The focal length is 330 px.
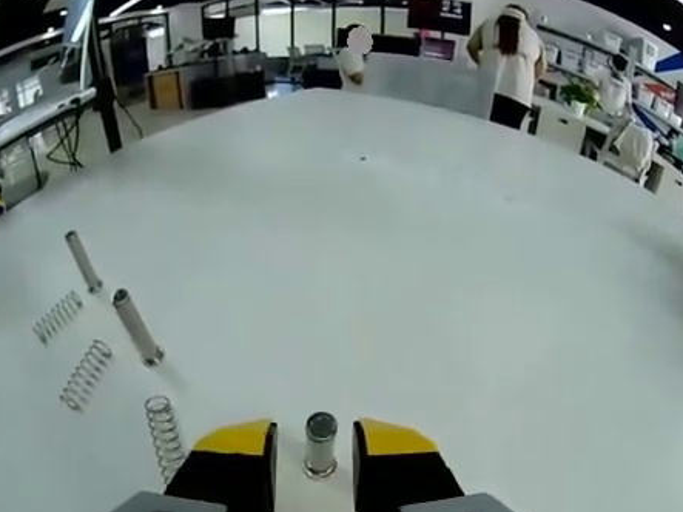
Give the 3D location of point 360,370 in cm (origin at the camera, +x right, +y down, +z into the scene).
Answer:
(1.2, 6.9, 18.9)

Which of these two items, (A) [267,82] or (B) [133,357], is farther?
(A) [267,82]

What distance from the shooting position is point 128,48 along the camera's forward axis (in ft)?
11.834

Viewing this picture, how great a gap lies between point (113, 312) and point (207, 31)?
16.692 feet

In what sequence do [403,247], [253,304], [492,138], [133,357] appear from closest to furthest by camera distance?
[133,357]
[253,304]
[403,247]
[492,138]

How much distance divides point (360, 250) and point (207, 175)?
0.263m

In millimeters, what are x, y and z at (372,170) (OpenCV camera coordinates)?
(44, -119, 444)

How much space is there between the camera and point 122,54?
3590 millimetres

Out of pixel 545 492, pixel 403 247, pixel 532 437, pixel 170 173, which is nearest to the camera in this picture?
pixel 545 492

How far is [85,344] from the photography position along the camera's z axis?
17.9 cm

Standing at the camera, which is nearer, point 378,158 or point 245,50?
point 378,158

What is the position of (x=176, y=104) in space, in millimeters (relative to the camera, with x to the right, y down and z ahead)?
(-2329, -2297, 3989)

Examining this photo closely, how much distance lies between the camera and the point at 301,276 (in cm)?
25.6

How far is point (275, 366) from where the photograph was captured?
0.187 meters

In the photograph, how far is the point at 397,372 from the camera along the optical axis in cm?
18.9

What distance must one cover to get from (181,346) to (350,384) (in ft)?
0.373

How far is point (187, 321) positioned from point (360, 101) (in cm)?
87.4

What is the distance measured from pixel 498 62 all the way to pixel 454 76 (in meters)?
1.362

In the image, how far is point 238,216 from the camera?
327mm

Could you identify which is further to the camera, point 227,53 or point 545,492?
point 227,53

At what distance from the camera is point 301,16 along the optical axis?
436.0 centimetres

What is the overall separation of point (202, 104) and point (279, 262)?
4.882 m

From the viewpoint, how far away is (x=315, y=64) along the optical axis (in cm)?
432.5
